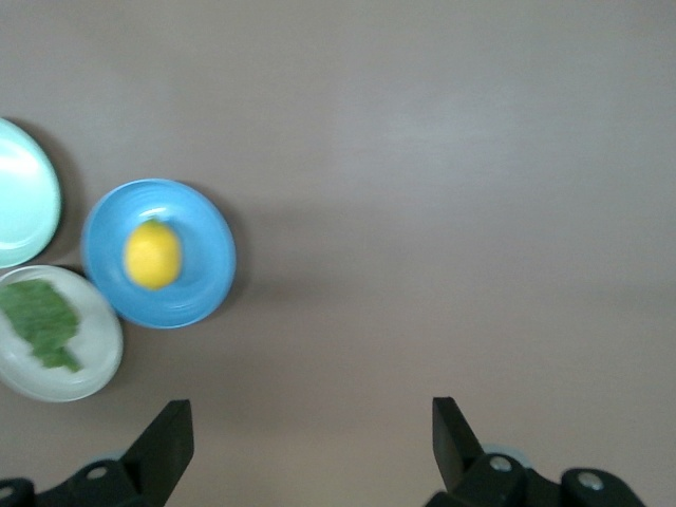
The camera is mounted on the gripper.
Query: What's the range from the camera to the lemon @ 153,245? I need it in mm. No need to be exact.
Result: 497
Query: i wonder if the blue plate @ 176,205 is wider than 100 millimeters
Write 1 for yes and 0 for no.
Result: 1
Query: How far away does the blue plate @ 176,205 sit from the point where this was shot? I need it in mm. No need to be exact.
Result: 535
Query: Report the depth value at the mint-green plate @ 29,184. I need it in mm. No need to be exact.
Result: 534
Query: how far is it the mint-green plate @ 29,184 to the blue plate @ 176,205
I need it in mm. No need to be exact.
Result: 199
